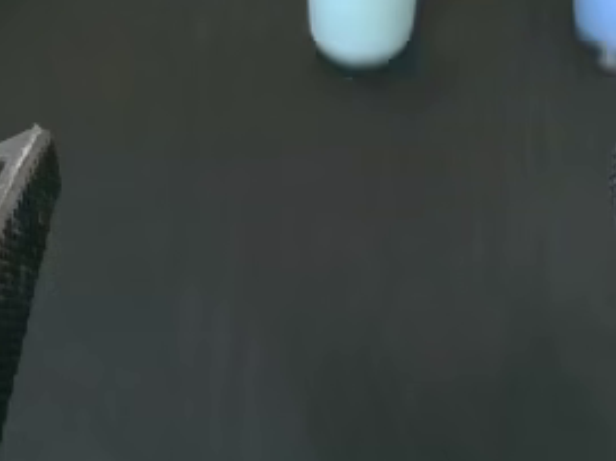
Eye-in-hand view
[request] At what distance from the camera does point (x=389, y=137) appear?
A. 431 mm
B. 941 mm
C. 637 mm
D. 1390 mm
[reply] A
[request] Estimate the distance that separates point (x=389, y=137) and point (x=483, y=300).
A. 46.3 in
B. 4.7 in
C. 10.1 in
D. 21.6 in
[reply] B
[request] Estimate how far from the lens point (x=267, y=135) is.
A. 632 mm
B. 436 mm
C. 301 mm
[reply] B
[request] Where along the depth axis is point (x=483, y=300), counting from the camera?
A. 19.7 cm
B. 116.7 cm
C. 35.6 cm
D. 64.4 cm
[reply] C
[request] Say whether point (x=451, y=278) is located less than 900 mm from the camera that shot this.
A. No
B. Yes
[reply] B
